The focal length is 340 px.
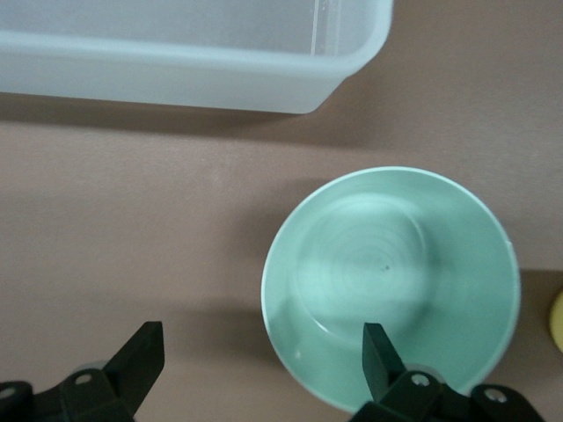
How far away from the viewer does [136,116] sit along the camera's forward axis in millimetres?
195

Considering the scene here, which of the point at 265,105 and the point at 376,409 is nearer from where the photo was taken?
the point at 376,409

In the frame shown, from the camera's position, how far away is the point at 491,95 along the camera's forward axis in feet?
0.636

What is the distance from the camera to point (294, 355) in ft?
0.562

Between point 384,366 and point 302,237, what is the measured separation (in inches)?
3.68

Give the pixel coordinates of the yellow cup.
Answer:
(558, 321)

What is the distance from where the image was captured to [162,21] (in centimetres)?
19.1

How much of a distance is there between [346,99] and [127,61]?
0.410ft

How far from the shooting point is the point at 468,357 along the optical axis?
170 mm

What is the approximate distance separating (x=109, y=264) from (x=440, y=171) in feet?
0.664

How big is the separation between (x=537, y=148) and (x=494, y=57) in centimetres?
5.8

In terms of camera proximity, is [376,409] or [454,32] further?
[454,32]

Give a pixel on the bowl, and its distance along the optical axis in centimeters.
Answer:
[396,264], 20.1 centimeters

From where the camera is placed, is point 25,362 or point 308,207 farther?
point 25,362

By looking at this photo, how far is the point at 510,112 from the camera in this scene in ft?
0.638

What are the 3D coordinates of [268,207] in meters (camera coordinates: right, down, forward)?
(-0.009, -0.004, 0.199)

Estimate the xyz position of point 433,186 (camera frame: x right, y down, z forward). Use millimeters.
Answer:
(71, -13, 161)

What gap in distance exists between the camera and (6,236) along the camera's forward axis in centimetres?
20.1

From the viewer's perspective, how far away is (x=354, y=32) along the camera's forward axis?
4.91 inches
